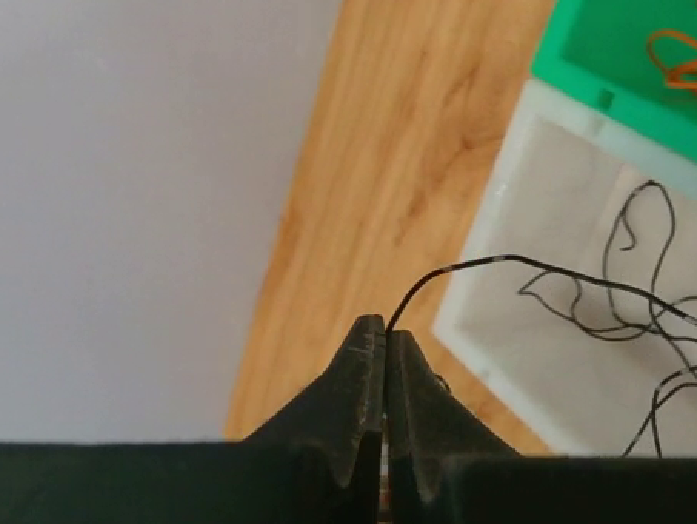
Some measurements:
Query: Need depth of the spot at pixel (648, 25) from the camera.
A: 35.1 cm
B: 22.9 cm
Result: B: 22.9 cm
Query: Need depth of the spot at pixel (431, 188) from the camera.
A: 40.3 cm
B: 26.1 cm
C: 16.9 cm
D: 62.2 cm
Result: A: 40.3 cm
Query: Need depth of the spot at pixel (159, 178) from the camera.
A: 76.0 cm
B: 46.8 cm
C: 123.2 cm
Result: B: 46.8 cm
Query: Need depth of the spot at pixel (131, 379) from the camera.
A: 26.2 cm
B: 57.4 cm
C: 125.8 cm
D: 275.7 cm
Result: B: 57.4 cm
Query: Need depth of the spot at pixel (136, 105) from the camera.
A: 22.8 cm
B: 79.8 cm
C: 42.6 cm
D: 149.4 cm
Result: C: 42.6 cm
